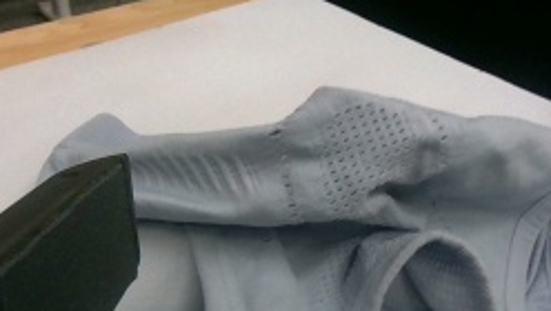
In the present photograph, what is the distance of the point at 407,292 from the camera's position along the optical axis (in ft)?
0.694

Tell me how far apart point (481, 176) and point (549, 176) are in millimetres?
38

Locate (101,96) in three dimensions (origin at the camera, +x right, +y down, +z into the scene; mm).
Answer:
(-127, -43, 368)

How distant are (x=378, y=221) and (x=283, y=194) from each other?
4.2 centimetres

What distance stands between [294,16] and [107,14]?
0.641ft

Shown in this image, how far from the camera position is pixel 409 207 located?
205mm

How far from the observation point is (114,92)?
1.231 ft

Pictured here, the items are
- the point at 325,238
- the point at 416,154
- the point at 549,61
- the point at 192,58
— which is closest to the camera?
the point at 416,154

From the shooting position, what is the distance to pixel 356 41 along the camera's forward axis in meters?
0.492

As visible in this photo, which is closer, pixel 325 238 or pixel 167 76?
pixel 325 238

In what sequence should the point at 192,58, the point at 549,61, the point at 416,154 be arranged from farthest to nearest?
the point at 549,61, the point at 192,58, the point at 416,154

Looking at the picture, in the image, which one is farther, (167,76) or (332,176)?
(167,76)

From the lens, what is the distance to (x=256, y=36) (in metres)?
0.477

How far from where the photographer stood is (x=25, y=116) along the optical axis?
1.120ft

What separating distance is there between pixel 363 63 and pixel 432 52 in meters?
0.089

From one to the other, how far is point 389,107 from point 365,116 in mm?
11

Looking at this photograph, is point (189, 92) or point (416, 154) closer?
point (416, 154)

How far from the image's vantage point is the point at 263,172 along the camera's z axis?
199 mm

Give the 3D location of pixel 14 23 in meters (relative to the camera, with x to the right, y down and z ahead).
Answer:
(-0.884, -0.451, 1.728)

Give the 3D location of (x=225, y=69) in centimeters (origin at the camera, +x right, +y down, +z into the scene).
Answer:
(-4.1, -7.3, 41.9)

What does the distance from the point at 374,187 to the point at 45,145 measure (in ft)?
0.733

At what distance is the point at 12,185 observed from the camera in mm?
289

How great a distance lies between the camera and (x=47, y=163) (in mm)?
295
